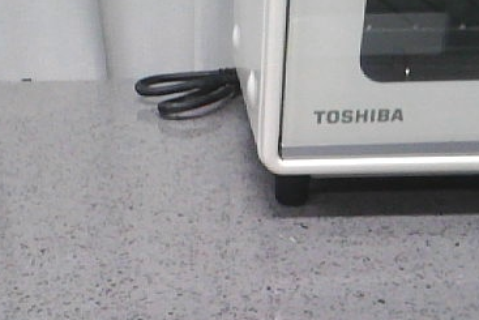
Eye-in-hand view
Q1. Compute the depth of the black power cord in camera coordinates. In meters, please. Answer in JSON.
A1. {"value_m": 0.500}

